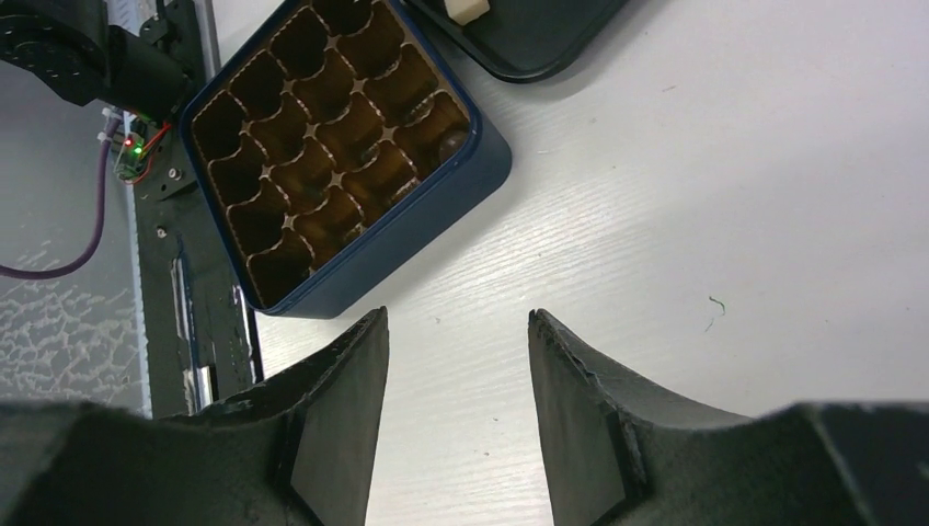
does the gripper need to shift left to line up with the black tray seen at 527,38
no
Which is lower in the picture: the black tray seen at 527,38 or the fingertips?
the fingertips
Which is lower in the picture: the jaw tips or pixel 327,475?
pixel 327,475
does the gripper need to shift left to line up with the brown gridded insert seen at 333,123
yes
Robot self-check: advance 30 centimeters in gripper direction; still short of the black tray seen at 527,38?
no
